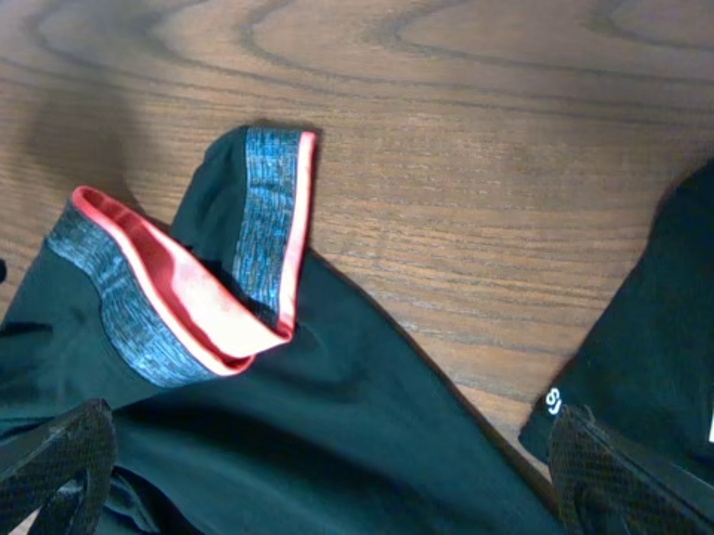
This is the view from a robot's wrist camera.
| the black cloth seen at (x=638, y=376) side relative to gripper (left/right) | Right |
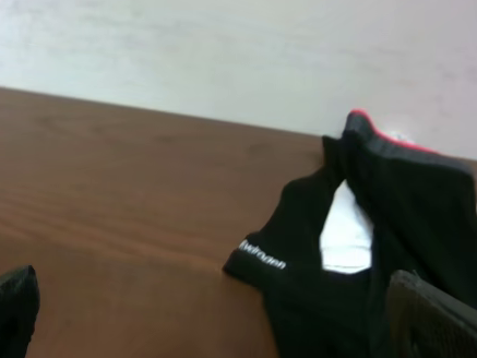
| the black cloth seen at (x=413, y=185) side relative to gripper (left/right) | Right |
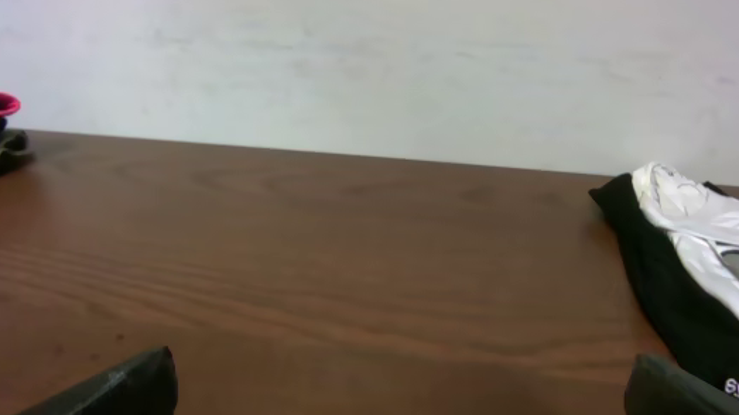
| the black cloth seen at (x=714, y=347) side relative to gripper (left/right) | Right |
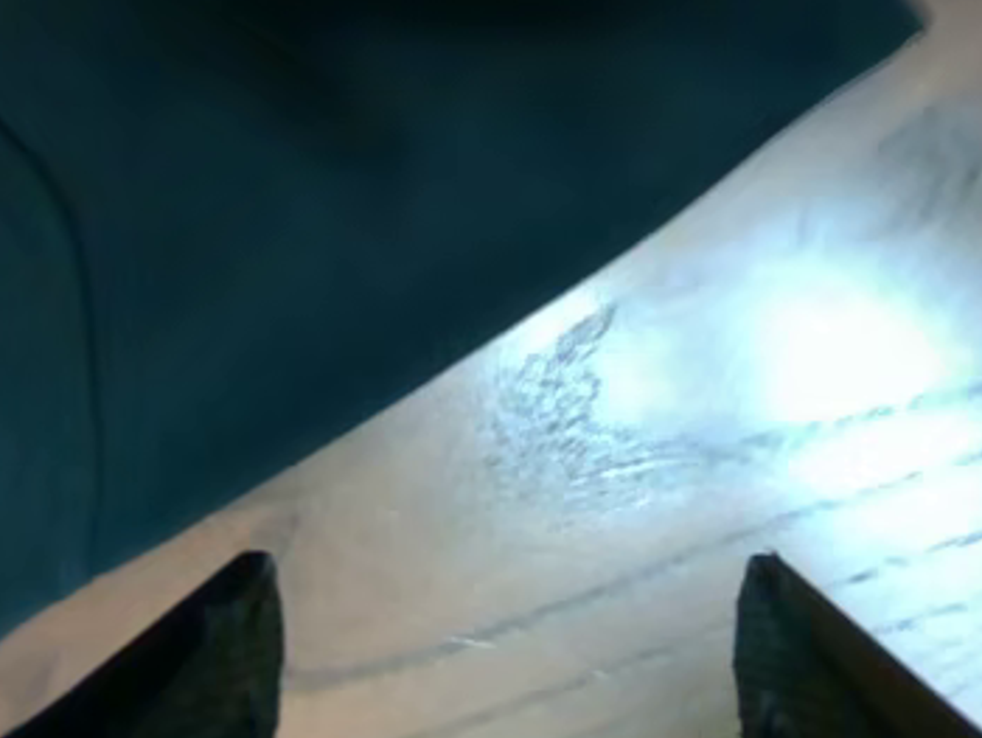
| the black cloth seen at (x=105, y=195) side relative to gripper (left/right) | Left |
